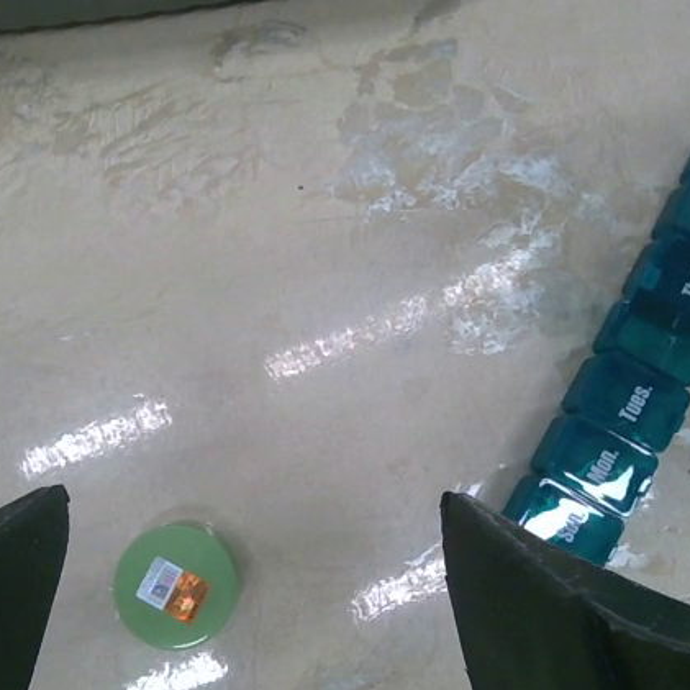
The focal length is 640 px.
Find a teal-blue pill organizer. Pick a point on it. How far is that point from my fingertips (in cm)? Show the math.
Where the fingertips would meet: at (252, 504), depth ≈ 14.8 cm
Teal-blue pill organizer: at (621, 394), depth ≈ 25.1 cm
Ahead = object depth - fingertip depth = 25.1 - 14.8 = 10.3 cm
Right of the fingertips ≈ 14.0 cm
Down from the fingertips ≈ -2.6 cm
Total distance = √(ahead² + right² + down²) = √(10.3² + 14.0² + (-2.6)²) = 17.6 cm
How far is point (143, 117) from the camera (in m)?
0.286
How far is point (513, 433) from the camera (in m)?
0.273
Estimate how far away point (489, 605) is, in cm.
11.5
